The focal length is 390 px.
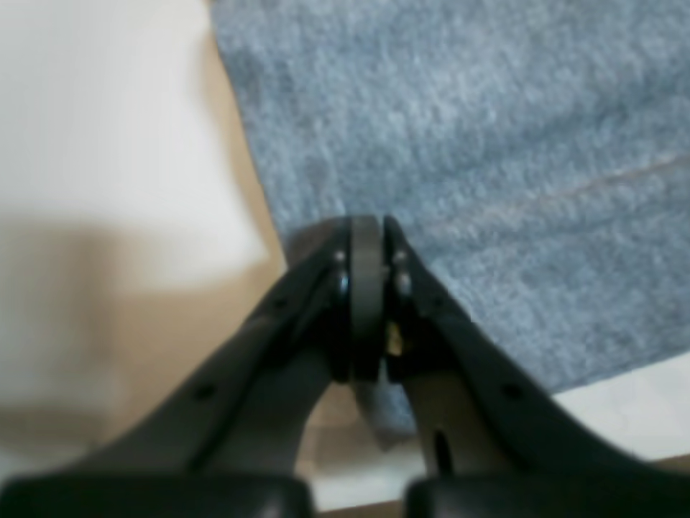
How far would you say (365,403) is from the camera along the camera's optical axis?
0.14 m

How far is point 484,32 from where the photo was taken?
112 mm

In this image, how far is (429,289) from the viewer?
89 millimetres

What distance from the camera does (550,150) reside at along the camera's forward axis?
11.6 centimetres

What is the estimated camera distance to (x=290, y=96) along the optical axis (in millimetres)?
121

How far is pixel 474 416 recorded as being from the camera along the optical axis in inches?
2.40

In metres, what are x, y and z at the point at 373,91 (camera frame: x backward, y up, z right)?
(-0.119, 0.051, 0.009)

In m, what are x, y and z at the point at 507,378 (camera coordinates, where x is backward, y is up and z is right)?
(-0.064, -0.020, 0.027)

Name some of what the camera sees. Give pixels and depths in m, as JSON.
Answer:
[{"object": "t-shirt", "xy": [543, 144], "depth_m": 0.115}]

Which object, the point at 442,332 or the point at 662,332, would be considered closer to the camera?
the point at 442,332

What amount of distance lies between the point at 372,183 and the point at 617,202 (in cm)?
7.4

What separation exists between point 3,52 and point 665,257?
0.730 feet

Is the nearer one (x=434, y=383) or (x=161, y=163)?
(x=434, y=383)

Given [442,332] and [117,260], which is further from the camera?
[117,260]

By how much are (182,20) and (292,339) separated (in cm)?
10.7

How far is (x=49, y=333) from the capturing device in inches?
5.96

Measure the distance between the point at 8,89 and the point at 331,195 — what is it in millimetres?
115

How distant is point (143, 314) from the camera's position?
144 millimetres
